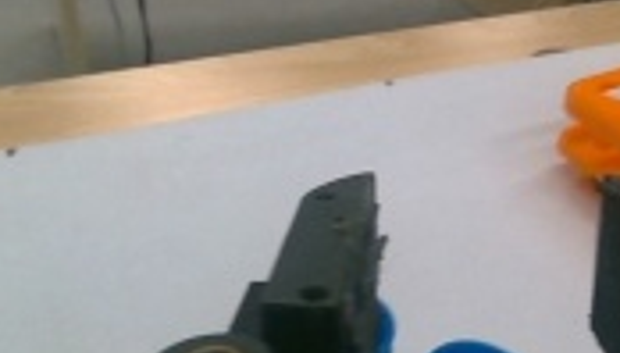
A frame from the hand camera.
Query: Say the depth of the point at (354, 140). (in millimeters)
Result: It's roughly 396 millimeters from the lens.
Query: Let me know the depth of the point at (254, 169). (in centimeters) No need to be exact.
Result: Estimated at 37 centimeters.
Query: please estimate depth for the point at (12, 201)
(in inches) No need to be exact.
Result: 14 inches or so.
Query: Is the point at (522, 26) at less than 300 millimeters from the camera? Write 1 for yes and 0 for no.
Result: 0
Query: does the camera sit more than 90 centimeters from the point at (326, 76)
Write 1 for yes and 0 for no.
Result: 0
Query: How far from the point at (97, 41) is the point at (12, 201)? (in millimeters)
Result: ~1363 millimeters
